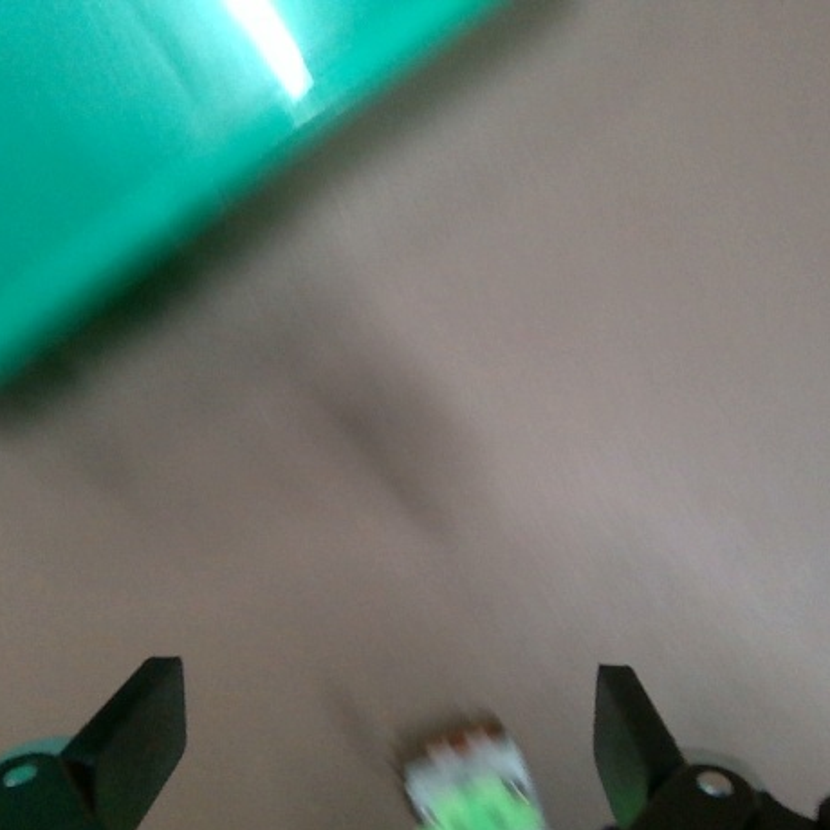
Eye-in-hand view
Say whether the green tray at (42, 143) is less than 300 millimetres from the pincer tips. yep
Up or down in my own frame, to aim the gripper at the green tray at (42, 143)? up
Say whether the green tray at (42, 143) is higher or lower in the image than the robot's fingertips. higher
